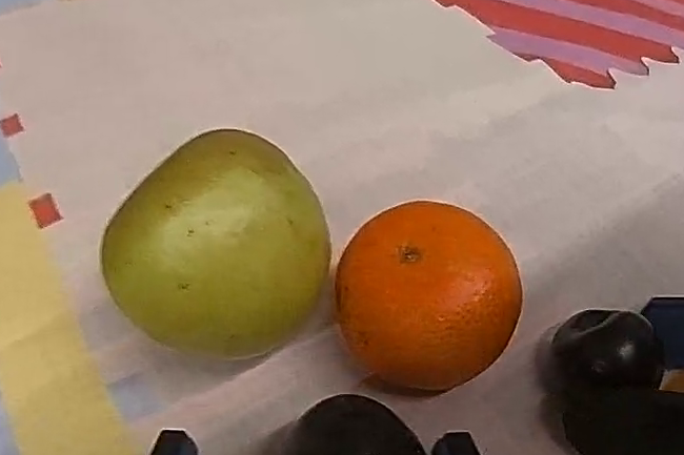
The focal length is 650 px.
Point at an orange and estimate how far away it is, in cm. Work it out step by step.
Location: (423, 284)
Endpoints: (428, 201), (428, 390)
Apparent size = 390 - 201 = 189 px
Actual size ~ 4.0 cm
Depth = focal length * actual size / apparent size = 650 * 4.0 / 189 = 13.8 cm
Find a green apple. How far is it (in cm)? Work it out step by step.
Location: (218, 250)
Endpoints: (144, 330), (301, 174)
Apparent size = sqrt((301 - 144)**2 + (330 - 174)**2) = 221 px
Actual size ~ 4.5 cm
Depth = focal length * actual size / apparent size = 650 * 4.5 / 221 = 13.2 cm
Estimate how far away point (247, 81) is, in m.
0.221
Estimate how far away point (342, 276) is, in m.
0.138
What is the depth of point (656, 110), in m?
0.227
